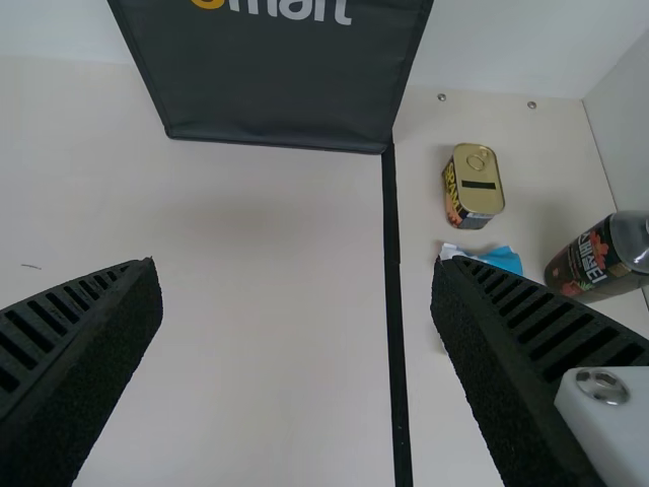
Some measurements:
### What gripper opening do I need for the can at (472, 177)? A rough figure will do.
6cm

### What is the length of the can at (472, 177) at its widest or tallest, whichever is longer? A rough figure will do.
10cm

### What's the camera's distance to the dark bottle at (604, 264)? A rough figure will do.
38cm

